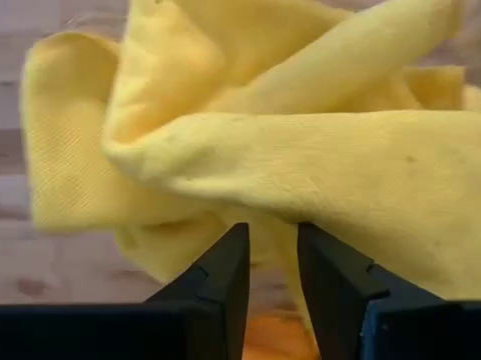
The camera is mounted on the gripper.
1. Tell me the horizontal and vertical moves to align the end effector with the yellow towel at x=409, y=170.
Right 46 millimeters and up 19 millimeters
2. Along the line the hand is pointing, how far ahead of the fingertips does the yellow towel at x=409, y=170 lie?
11 millimeters
